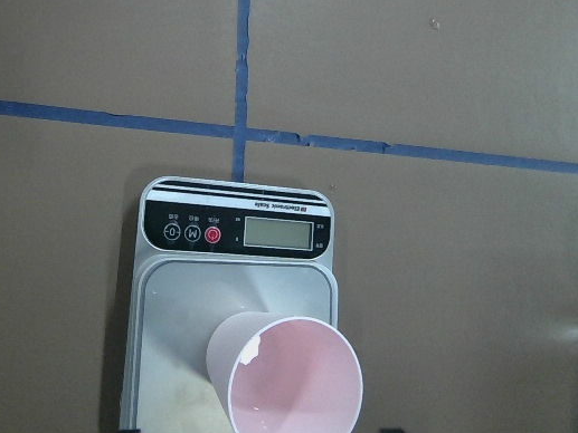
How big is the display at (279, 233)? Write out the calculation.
Real size ≈ 5.2 cm
Edges: (245, 231), (311, 235)
Size in pixels = √((311 − 245)² + (235 − 231)²) = 66 px
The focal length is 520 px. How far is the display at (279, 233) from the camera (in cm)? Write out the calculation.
Depth = focal length × real size ÷ size in pixels = 520 × 5.2 ÷ 66 = 41.0 cm
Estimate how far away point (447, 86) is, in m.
0.464
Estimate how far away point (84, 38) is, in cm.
38.0
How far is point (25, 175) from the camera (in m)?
0.361
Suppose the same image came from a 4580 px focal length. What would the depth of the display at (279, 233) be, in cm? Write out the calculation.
Depth = focal length × real size ÷ size in pixels = 4580 × 5.2 ÷ 66 = 360.8 cm
